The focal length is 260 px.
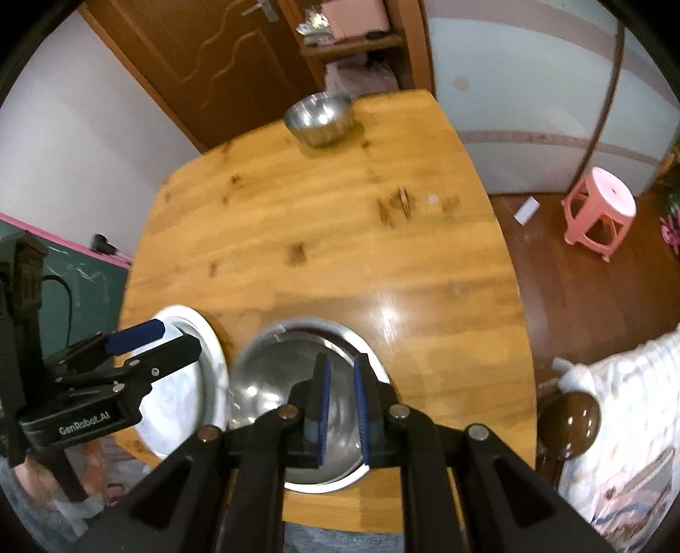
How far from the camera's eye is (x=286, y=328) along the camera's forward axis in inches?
8.68

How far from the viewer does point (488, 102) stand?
551 millimetres

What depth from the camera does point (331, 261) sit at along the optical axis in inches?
11.48

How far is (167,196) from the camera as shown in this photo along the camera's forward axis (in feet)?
1.595

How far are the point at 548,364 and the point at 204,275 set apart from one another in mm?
1065

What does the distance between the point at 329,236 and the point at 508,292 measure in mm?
212

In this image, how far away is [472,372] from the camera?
21.0 cm

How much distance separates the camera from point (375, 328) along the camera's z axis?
0.252m

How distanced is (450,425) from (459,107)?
848 millimetres

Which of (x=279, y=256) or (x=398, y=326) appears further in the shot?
(x=279, y=256)

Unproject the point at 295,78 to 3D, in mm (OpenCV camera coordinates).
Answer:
(-237, -1100, 983)

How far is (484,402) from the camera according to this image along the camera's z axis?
0.197m

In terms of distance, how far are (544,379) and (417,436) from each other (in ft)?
3.239

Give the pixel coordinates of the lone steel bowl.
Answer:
[319,119]

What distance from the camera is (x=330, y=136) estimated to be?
33.4cm

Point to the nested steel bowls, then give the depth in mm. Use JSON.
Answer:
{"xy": [272, 383], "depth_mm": 218}

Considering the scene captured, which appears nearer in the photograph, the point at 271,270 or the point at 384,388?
the point at 384,388

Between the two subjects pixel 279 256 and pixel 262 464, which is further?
pixel 279 256

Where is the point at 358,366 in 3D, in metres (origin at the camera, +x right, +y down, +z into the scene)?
(0.008, 0.032, 0.110)
